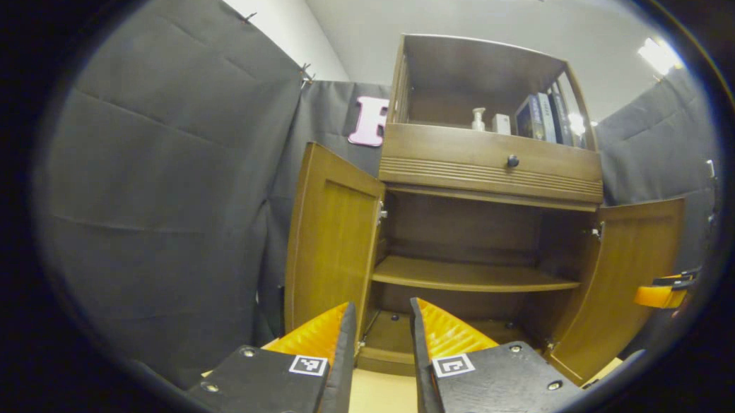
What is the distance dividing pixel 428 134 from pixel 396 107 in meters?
0.146

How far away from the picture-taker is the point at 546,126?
496 millimetres

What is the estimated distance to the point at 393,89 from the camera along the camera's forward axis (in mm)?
528

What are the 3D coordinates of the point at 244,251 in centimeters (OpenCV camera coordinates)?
(-52.9, 22.9, 85.9)

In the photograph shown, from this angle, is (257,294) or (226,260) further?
(257,294)

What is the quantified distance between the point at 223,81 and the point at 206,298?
1004mm

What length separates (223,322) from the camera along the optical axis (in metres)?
0.700

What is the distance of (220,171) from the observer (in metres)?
0.745

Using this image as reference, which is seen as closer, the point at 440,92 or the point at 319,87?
the point at 440,92

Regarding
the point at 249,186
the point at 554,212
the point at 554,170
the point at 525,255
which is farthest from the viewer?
the point at 249,186

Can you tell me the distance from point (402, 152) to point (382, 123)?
69.1 cm

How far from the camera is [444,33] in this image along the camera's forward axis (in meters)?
1.355

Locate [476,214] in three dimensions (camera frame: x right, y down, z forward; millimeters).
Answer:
(397, 37, 758)

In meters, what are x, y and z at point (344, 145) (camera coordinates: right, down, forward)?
(-0.117, -0.343, 1.087)

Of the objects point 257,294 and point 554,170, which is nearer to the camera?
point 554,170

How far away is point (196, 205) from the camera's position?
25.89 inches

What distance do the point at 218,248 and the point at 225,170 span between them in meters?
0.353

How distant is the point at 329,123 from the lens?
1.101 meters

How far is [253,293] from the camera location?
0.877m

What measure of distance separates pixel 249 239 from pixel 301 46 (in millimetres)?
1617

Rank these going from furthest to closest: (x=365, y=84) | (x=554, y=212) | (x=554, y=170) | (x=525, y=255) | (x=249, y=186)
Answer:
(x=365, y=84) > (x=249, y=186) > (x=525, y=255) > (x=554, y=212) > (x=554, y=170)

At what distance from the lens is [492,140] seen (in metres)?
0.432

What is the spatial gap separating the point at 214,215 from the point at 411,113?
2.938 ft
